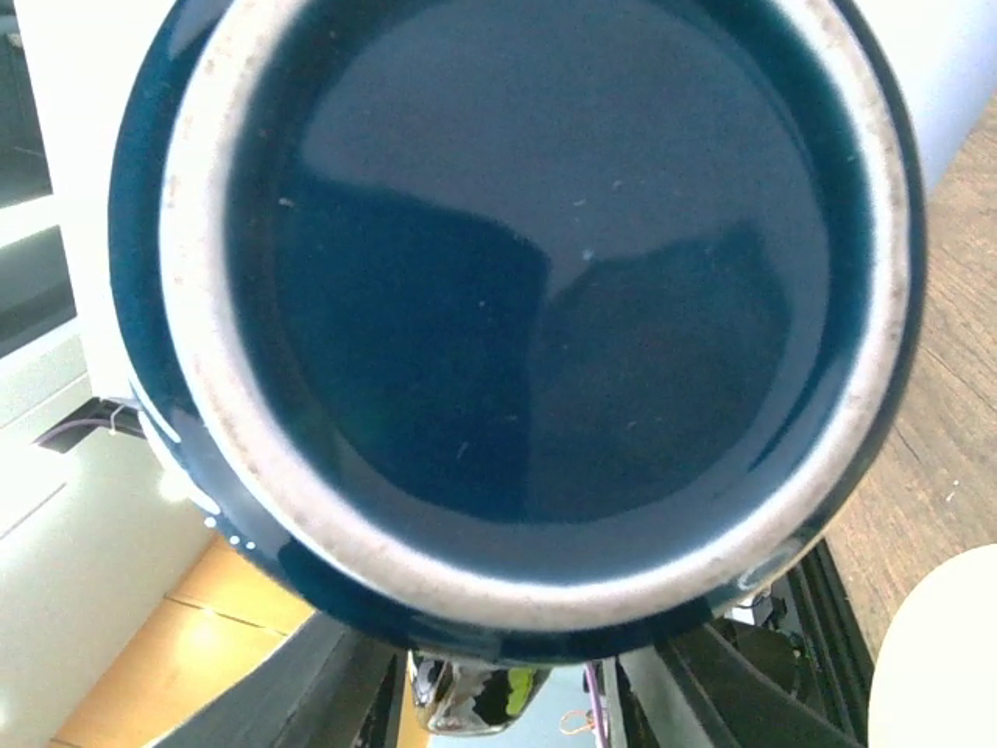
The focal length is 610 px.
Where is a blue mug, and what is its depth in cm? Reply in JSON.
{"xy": [517, 303], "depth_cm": 5.9}
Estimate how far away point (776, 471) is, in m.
0.06
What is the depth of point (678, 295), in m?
0.06
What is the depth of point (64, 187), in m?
0.76
